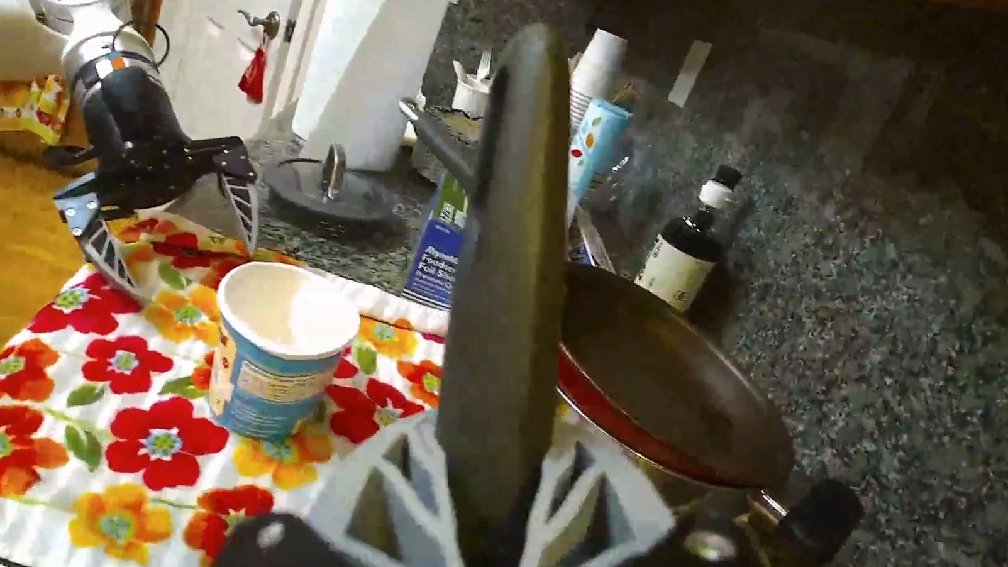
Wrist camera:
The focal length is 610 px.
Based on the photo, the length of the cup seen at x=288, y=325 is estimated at 11.3 cm.
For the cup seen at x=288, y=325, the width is 7.5 cm.
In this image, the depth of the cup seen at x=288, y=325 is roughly 39.4 cm.
